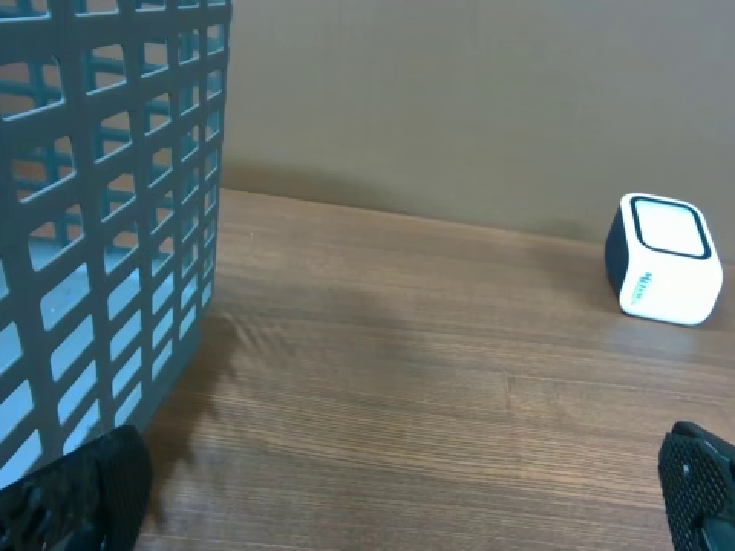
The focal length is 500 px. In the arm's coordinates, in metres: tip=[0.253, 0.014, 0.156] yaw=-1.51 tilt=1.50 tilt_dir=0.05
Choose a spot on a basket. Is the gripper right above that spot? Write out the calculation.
Basket: pixel (72, 86)
Where the gripper would land: below the image
Offset right in the image ≈ -0.106 m
Offset up in the image ≈ 0.090 m
Image right, in the arm's axes = (cos(yaw), sin(yaw)) = (cos(-1.51), sin(-1.51)) = (0.061, -0.998)
Image up, in the arm's axes = (-sin(yaw), cos(yaw)) = (0.998, 0.061)
Move = offset right × image right + offset up × image up = -0.106 × (0.061, -0.998) + 0.090 × (0.998, 0.061) = (0.083, 0.111) m
New position = tip + move = (0.253, 0.014) + (0.083, 0.111) = (0.336, 0.125) m
Distance to move = √(0.083² + 0.111²) = 0.139 m
Lined up (within 0.02 m)? 0.139 ≥ 0.02, so no
